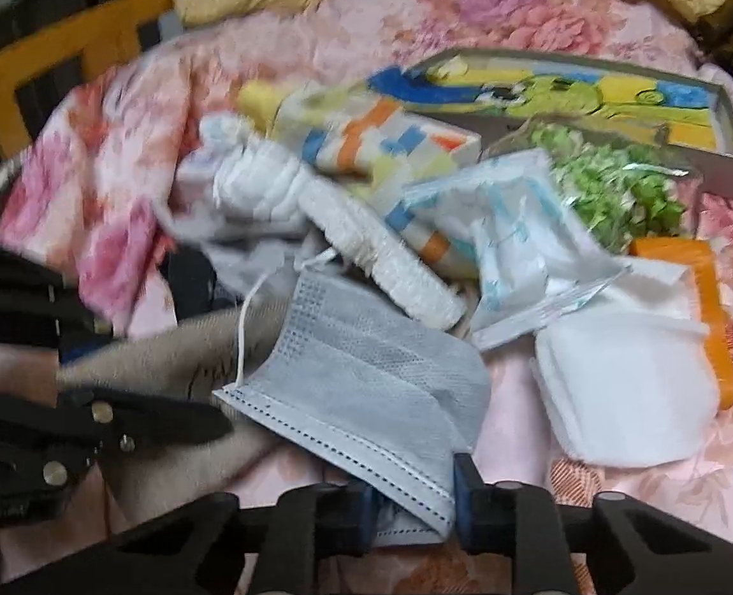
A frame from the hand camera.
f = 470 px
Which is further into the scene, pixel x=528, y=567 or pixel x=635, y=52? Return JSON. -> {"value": "pixel x=635, y=52"}
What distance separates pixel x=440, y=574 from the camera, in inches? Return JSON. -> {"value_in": 5.4}
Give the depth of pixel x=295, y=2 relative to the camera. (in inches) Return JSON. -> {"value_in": 29.7}
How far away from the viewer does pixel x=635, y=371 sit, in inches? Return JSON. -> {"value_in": 6.6}
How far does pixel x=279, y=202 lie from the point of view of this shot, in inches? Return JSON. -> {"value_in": 9.2}
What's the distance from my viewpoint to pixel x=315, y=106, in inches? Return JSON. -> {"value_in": 9.4}
